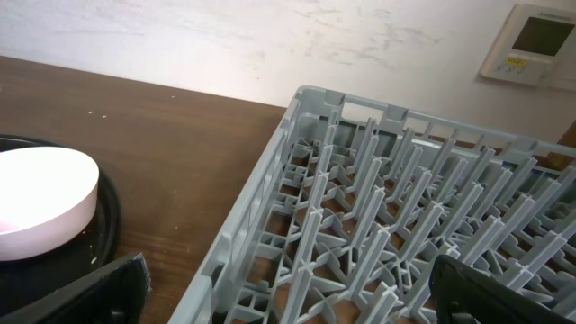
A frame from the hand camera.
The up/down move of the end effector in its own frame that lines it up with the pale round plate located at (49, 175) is 6.7 cm down.
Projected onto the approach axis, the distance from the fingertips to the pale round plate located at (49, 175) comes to 19.4 cm.
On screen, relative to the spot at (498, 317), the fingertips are higher.
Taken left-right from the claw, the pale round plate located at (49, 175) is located 24.7 cm to the left.
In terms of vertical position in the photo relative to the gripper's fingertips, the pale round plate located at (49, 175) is further up.
